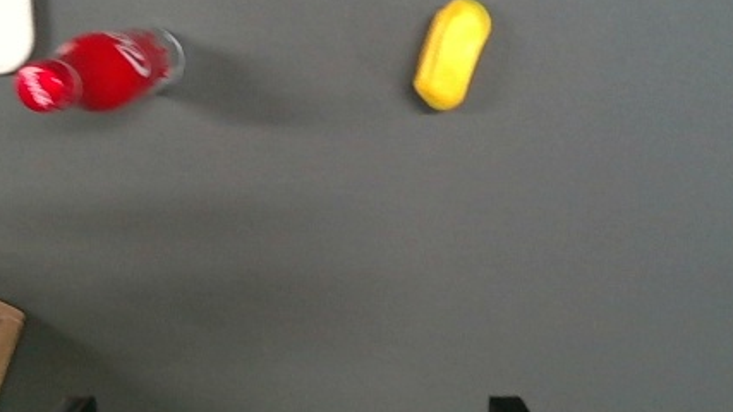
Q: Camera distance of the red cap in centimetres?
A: About 35.5 centimetres
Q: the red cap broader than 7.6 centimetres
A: Nope
